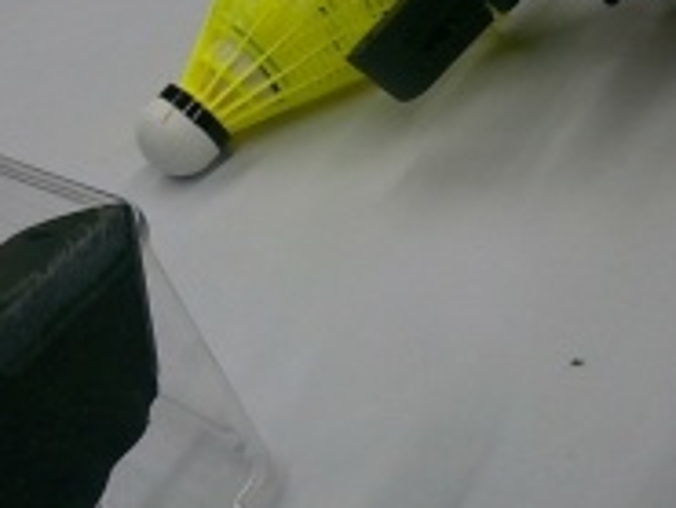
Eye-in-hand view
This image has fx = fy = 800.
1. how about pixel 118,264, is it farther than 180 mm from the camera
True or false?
False.
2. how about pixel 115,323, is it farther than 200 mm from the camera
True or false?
False.
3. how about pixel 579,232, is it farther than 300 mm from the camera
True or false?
False.
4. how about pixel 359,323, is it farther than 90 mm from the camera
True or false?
True.
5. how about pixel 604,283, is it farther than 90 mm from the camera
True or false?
True.
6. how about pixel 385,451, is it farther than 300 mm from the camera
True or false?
False.
